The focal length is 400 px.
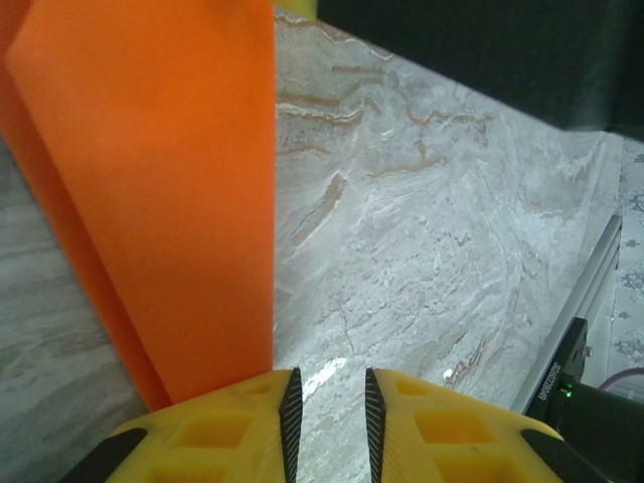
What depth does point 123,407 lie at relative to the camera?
2.92 inches

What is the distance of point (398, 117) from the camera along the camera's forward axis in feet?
0.411

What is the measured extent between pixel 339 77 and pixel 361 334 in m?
0.077

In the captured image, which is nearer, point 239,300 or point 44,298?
point 44,298

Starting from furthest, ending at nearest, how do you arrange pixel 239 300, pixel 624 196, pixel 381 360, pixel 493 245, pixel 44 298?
1. pixel 624 196
2. pixel 493 245
3. pixel 381 360
4. pixel 239 300
5. pixel 44 298

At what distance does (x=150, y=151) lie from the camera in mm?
70

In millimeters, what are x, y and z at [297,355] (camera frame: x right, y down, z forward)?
(-8, 31, 106)

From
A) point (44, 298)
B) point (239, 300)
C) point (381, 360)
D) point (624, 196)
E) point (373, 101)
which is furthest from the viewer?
point (624, 196)

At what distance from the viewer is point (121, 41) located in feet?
0.209

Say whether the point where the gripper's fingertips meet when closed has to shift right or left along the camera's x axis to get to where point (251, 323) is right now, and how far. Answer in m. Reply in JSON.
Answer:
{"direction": "left", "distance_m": 0.019}

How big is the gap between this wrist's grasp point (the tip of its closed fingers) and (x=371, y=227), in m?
0.051

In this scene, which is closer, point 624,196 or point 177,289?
point 177,289

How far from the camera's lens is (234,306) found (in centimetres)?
8.7

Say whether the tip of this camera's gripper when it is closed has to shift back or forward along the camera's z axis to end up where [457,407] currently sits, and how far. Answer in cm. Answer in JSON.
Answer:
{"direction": "back", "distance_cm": 2.4}

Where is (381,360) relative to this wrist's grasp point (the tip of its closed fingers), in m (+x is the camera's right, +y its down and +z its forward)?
(0.018, 0.006, 0.045)

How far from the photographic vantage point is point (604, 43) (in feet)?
0.129

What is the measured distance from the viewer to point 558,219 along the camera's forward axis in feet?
0.934

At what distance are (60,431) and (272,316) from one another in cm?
4.6

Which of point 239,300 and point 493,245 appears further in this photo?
point 493,245

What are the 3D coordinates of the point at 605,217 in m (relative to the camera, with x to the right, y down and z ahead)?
(0.302, -0.026, 0.424)

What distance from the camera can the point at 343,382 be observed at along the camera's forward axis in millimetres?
124

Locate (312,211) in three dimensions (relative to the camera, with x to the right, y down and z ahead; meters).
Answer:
(-0.004, -0.008, 0.103)

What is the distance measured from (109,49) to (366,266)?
8.6 cm

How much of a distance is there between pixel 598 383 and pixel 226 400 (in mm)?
656

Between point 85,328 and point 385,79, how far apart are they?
100 millimetres

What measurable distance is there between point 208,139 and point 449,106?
0.103 metres

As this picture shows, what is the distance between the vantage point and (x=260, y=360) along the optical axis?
0.094 m
